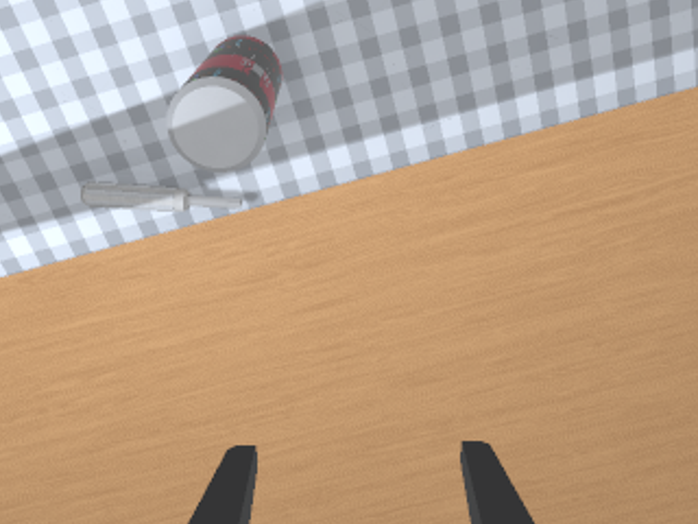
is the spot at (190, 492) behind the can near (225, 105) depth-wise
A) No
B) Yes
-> B) Yes
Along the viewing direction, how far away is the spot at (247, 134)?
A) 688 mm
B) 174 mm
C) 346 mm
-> C) 346 mm
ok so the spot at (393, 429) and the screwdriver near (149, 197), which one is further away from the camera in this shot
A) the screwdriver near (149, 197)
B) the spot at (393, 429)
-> B) the spot at (393, 429)
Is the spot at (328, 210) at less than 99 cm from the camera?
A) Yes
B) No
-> B) No
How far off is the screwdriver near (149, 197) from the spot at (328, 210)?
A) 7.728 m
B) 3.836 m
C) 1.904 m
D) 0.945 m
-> D) 0.945 m
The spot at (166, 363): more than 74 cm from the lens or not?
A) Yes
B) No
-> A) Yes
